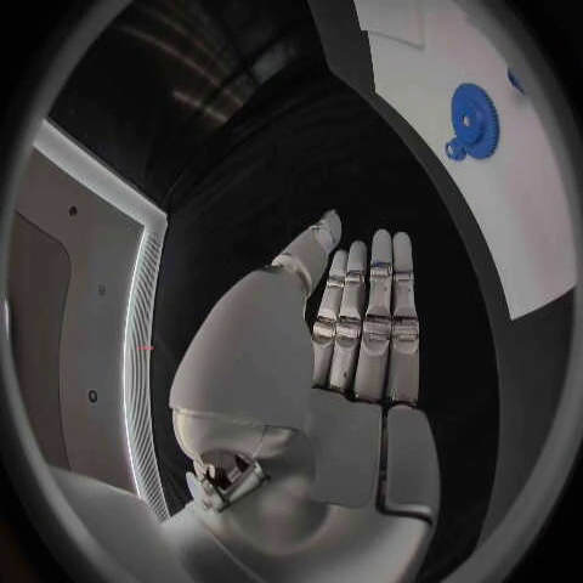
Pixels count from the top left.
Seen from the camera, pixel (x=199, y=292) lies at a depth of 0.842 m.
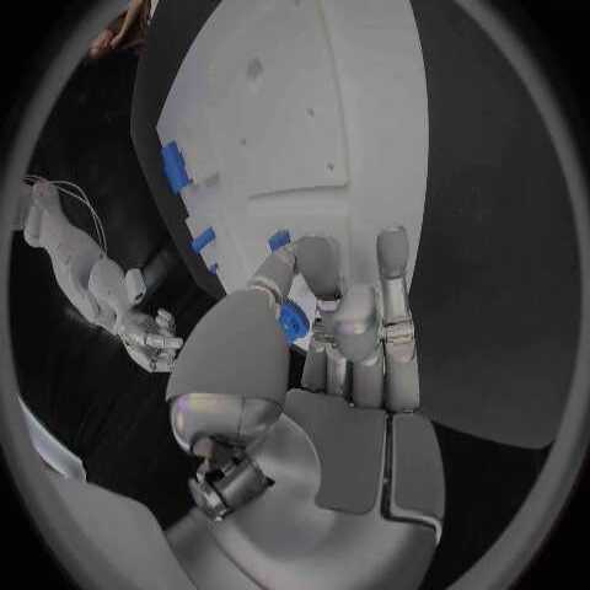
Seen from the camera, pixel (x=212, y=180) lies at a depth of 0.181 m.
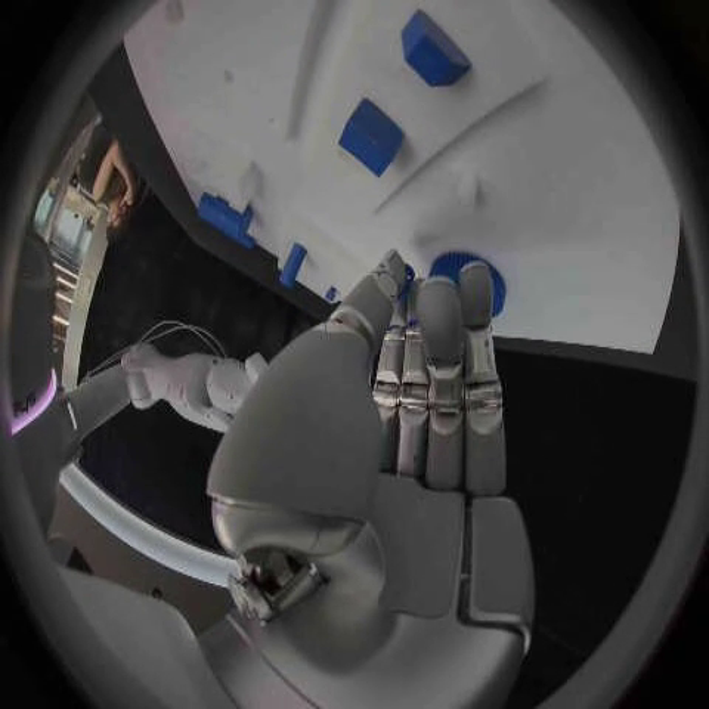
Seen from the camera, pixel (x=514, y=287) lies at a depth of 0.115 m.
